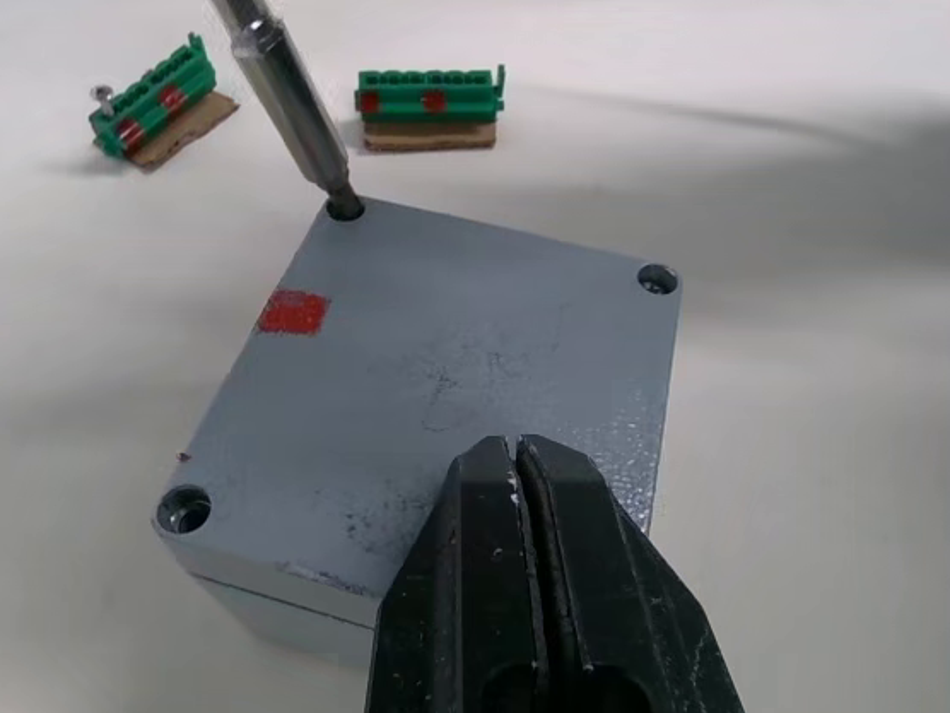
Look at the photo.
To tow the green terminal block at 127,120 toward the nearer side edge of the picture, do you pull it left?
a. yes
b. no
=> a.
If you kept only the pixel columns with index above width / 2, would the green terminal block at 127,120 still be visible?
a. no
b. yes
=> a.
